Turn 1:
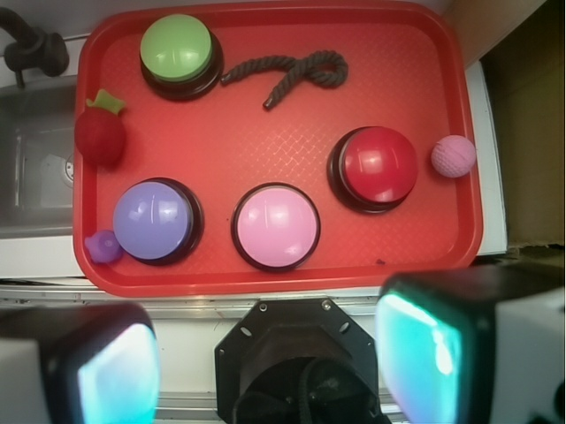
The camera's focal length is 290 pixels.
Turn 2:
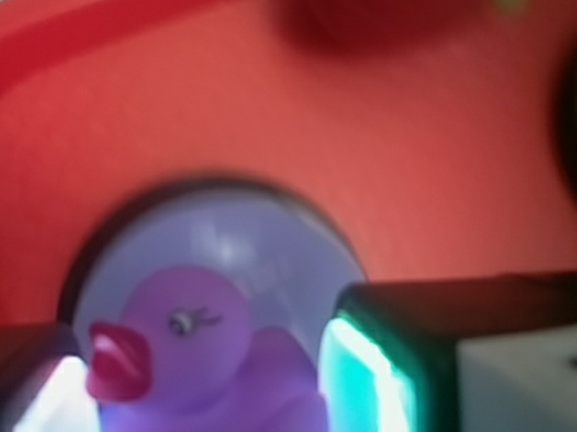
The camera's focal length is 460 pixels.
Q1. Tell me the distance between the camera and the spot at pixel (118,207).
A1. roughly 13.9 centimetres

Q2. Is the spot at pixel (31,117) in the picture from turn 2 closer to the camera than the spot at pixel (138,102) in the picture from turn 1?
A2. yes

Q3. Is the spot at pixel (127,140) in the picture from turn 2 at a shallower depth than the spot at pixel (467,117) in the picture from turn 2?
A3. yes

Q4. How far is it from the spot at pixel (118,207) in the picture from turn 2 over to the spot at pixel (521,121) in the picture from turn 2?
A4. roughly 14.7 centimetres

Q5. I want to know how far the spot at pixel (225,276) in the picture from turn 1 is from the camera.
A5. roughly 29.9 centimetres

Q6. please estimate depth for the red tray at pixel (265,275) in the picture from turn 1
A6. roughly 29.6 centimetres

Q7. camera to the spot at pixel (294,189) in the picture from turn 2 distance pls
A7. roughly 15.5 centimetres

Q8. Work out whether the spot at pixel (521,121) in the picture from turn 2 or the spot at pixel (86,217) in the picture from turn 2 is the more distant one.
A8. the spot at pixel (521,121) in the picture from turn 2

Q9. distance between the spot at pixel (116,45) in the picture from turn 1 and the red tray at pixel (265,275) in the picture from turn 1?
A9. roughly 31.6 centimetres

